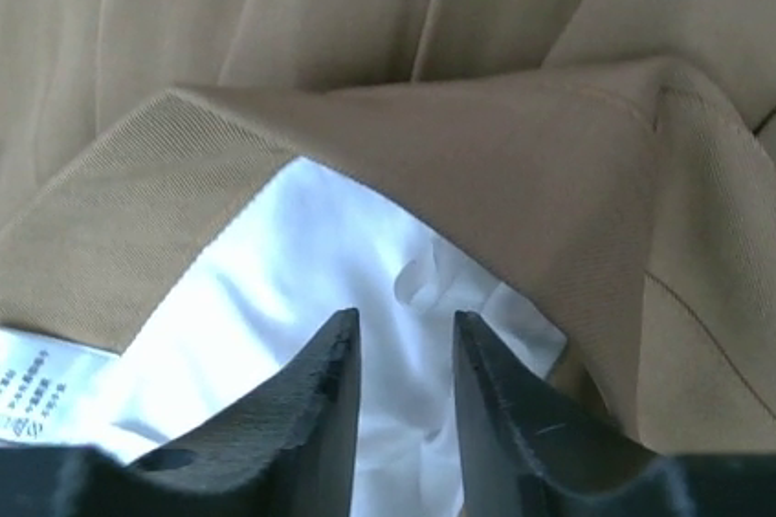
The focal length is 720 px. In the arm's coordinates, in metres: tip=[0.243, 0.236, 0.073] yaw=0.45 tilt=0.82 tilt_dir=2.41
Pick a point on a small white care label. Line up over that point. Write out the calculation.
Small white care label: at (21, 387)
Spot straight below the gripper: (427, 316)
Gap right in the image ≈ -0.114 m
Gap up in the image ≈ -0.027 m
Image right, in the arm's axes = (cos(yaw), sin(yaw)) = (cos(0.45), sin(0.45)) = (0.900, 0.435)
Image up, in the arm's axes = (-sin(yaw), cos(yaw)) = (-0.435, 0.900)
Move = gap right × image right + gap up × image up = -0.114 × (0.900, 0.435) + (-0.027) × (-0.435, 0.900) = (-0.091, -0.074) m
Target = tip + move = (0.243, 0.236) + (-0.091, -0.074) = (0.152, 0.162) m
Distance to move = √((-0.091)² + (-0.074)²) = 0.117 m
Lined up before moving (within 0.02 m)? 0.117 ≥ 0.02, so no
